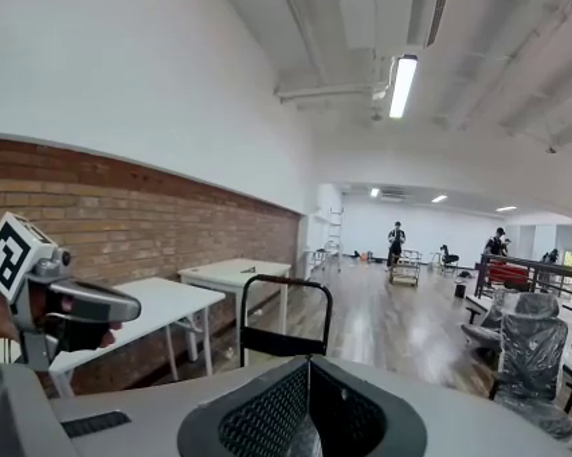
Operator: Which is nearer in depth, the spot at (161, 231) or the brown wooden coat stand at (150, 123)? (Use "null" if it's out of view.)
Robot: null
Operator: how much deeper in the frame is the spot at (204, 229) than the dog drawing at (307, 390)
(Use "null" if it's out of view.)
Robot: null
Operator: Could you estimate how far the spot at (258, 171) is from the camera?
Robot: 216 centimetres.
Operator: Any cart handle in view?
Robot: Yes.
